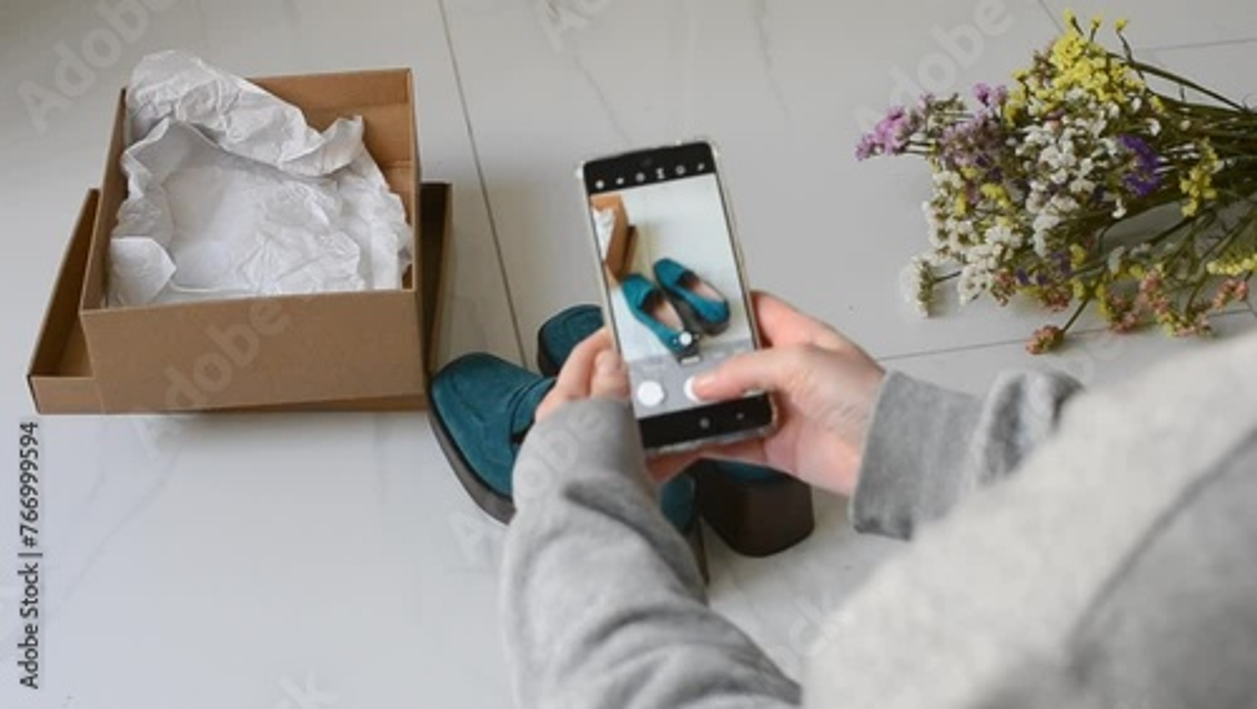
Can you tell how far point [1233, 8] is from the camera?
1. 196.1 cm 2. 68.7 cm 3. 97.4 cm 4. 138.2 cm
1.
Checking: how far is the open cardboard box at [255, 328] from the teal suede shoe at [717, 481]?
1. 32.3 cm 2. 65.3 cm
1.
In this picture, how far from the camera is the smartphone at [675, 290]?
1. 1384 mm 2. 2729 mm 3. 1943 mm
1.
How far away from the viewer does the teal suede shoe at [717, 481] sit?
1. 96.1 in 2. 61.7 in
2.
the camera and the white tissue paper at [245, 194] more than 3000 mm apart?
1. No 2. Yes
1.
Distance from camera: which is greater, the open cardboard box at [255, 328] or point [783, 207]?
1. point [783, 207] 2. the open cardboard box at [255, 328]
1.
